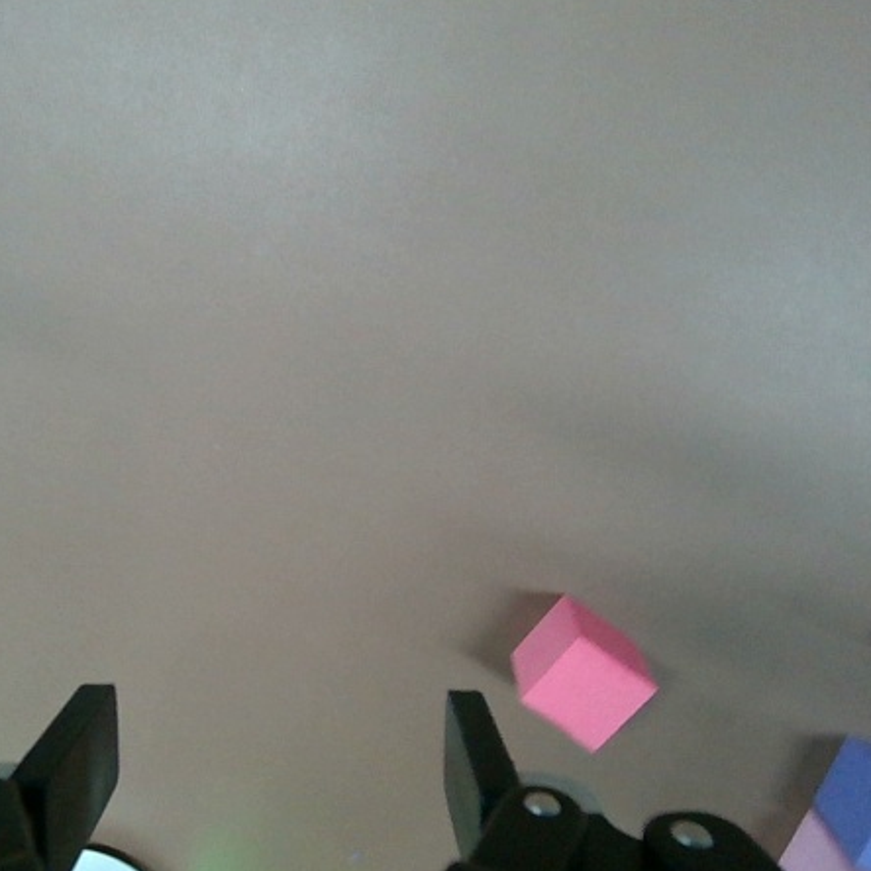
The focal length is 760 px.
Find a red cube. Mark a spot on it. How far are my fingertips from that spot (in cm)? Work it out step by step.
Where the fingertips would meet: at (280, 745), depth ≈ 16.4 cm
Red cube: at (583, 671), depth ≈ 47.3 cm
Ahead = object depth - fingertip depth = 47.3 - 16.4 = 30.9 cm
Right of the fingertips ≈ 17.0 cm
Down from the fingertips ≈ 7.1 cm
Distance = √(ahead² + right² + down²) = √(30.9² + 17.0² + 7.1²) = 36.0 cm
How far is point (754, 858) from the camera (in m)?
0.100
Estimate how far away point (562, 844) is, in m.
0.103
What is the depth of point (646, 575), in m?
0.512
